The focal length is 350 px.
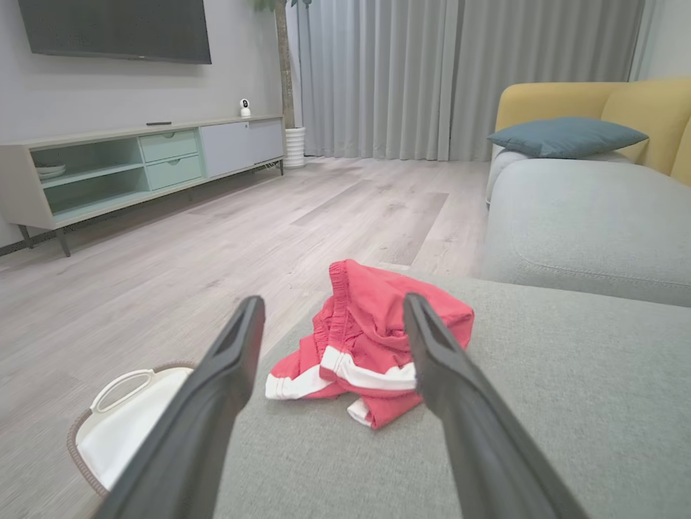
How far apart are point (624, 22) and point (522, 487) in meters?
4.01

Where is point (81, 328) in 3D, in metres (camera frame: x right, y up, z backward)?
(-0.824, -0.214, -1.041)

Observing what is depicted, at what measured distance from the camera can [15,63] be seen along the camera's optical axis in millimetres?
1506

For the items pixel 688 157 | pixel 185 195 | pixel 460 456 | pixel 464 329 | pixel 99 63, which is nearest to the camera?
pixel 460 456

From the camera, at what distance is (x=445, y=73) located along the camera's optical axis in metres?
3.38

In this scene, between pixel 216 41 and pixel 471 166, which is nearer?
pixel 216 41

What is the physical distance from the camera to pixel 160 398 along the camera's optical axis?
620 millimetres

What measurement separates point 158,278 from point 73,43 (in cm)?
132.5

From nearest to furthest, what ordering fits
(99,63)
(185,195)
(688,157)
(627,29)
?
1. (688,157)
2. (99,63)
3. (185,195)
4. (627,29)

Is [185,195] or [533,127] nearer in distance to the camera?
[533,127]

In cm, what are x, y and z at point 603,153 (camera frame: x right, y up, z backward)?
(116.3, 47.6, -161.4)

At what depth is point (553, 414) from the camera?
10.67 inches

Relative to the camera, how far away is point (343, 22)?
353.8 cm

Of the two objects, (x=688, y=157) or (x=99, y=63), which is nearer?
(x=688, y=157)

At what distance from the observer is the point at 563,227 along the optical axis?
0.71m

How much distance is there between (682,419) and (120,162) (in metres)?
2.30

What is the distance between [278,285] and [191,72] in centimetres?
203.5

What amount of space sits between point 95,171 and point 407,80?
9.581 feet

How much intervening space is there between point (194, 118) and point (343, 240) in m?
1.69

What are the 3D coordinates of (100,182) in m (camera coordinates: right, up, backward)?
(-1.335, 0.424, -1.857)

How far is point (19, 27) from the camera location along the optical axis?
1497mm

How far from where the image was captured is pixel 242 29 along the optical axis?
9.460 feet

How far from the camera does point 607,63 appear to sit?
9.676ft
